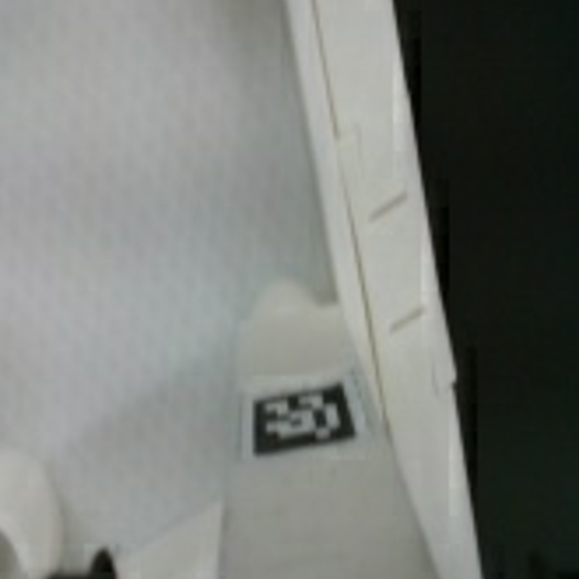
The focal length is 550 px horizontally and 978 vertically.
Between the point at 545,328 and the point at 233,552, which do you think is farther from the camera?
the point at 545,328

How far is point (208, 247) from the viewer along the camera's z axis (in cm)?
18.7

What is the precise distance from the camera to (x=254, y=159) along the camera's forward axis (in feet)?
0.603

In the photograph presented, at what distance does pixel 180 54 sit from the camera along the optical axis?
179 millimetres

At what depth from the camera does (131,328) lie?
0.621 ft

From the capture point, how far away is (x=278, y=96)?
0.182 metres

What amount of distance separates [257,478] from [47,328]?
116 millimetres

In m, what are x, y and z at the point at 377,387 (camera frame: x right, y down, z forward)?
(0.027, 0.017, 0.169)

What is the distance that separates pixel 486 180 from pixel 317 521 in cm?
12.6

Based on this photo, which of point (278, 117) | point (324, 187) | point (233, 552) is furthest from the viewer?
point (278, 117)

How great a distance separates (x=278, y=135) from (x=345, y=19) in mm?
37

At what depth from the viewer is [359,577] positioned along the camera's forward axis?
0.261 feet

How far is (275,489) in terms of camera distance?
98 mm

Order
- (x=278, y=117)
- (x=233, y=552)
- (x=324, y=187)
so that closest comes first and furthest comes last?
1. (x=233, y=552)
2. (x=324, y=187)
3. (x=278, y=117)

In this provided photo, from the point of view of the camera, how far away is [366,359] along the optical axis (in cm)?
16.8

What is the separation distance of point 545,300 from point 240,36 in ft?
0.387

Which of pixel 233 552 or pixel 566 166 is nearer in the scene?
pixel 233 552

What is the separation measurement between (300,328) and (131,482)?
77mm

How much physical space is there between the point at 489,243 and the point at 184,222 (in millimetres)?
105

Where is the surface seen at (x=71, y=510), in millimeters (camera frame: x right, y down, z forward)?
(-77, 44, 196)

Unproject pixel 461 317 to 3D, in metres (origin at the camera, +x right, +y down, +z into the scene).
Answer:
(0.061, 0.006, 0.196)

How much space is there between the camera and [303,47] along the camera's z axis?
0.157m

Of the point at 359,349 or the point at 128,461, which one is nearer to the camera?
the point at 359,349
